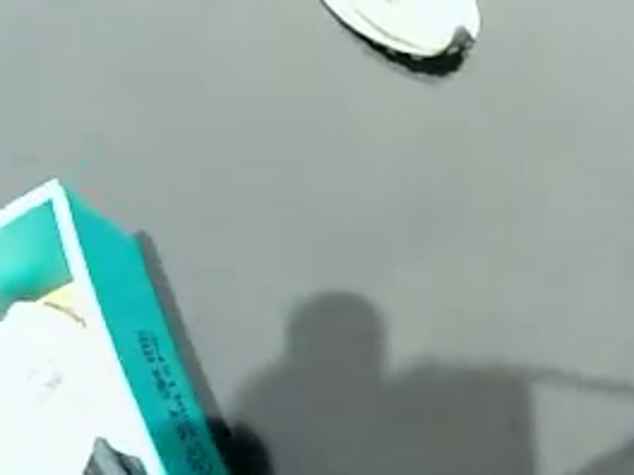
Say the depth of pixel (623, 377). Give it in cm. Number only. 36.4
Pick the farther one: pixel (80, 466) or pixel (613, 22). pixel (613, 22)
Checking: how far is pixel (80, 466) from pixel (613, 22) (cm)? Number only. 61.5
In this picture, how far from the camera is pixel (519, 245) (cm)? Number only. 38.5
